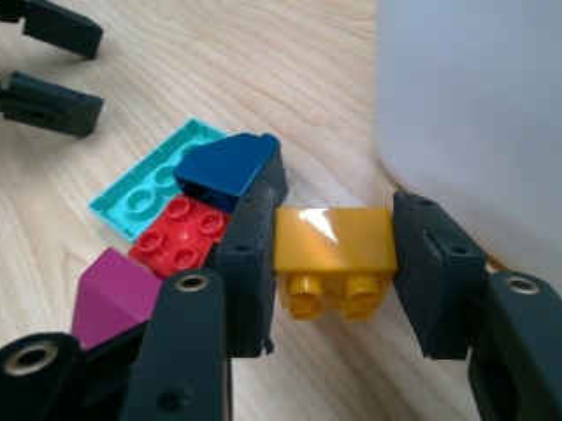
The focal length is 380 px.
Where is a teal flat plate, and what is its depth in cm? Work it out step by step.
Pixel: (148, 200)
Opposite edges: (109, 223), (208, 124)
Apparent size = √((208 - 109)² + (223 - 124)²) = 140 px
Real size ≈ 6.3 cm
Depth = focal length × real size / apparent size = 380 × 6.3 / 140 = 17.1 cm
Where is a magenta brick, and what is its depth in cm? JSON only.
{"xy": [111, 292], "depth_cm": 11.6}
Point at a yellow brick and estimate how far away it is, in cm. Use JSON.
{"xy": [332, 251], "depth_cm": 9.6}
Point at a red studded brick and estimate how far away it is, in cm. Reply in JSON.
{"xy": [181, 234], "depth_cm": 14.0}
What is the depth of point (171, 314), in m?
0.06
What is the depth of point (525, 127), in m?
0.09
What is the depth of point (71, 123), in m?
0.19
